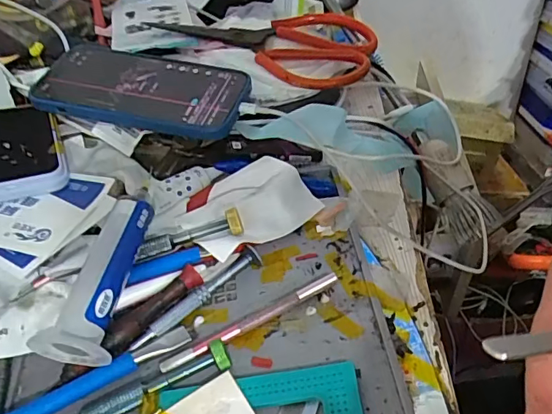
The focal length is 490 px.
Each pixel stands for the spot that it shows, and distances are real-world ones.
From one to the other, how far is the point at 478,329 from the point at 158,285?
69.6cm

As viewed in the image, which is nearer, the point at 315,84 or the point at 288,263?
the point at 288,263

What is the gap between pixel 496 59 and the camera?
1.012 meters

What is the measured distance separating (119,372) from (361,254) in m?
0.165

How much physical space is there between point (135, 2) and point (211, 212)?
1.125 ft

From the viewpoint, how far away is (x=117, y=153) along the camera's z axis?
1.317 feet

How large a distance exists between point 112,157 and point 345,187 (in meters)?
0.183

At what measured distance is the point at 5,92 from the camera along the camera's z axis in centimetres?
42.7

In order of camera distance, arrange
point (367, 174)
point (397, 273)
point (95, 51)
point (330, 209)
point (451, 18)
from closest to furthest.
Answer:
point (397, 273) → point (330, 209) → point (367, 174) → point (95, 51) → point (451, 18)

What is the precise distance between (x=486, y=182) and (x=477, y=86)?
21.4 cm

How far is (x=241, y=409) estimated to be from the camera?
0.252 m

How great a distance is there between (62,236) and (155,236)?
0.187 feet

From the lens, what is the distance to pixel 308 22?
1.653ft

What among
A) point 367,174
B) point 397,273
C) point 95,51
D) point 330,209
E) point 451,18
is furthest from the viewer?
point 451,18

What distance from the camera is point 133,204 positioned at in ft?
1.065

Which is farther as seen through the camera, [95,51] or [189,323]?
[95,51]

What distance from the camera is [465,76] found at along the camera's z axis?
1.025 m

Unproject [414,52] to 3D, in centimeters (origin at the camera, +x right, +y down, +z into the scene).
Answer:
(28.1, -30.9, 98.8)

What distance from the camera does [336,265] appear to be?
32.2 centimetres

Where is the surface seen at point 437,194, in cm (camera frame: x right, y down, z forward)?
(14.8, -1.1, 43.4)

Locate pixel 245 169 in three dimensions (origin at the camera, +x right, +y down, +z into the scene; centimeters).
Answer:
(-2.2, -2.7, 37.3)

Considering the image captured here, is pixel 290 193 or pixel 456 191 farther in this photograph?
pixel 456 191

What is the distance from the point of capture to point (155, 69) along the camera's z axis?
0.433 metres
